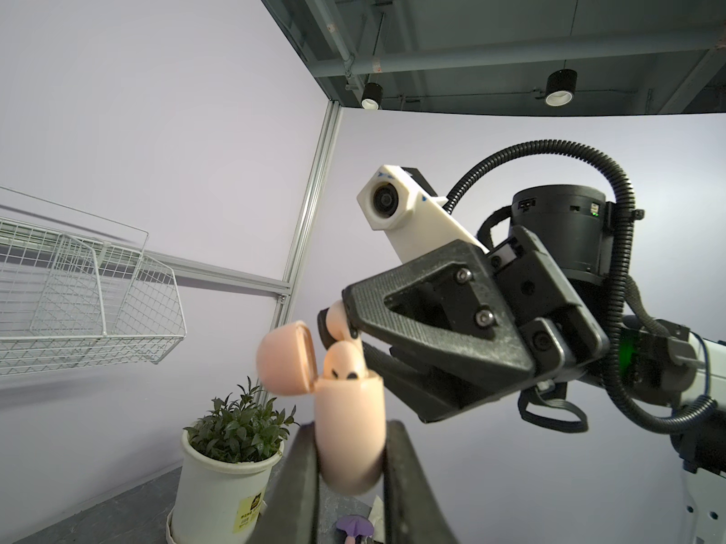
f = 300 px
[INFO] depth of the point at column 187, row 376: 25.2 inches
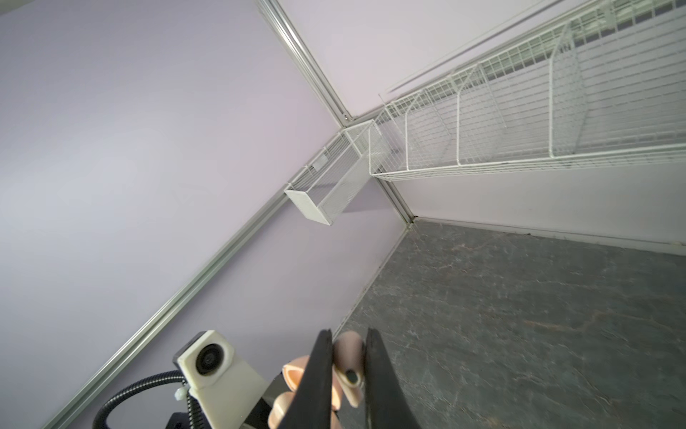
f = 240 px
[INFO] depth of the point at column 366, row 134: 26.3 inches
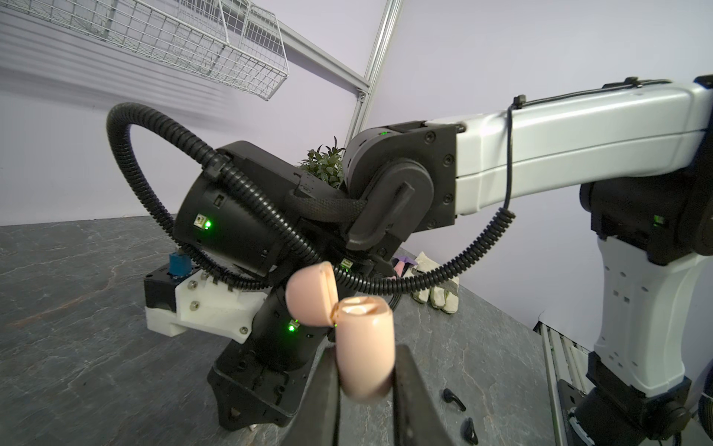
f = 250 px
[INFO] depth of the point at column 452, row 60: 28.4 inches
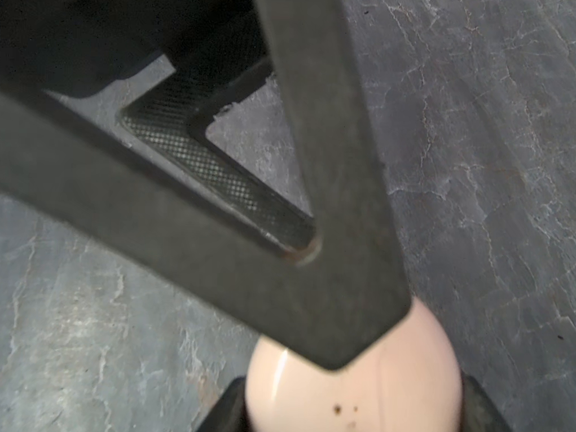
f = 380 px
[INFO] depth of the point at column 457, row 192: 8.0 inches
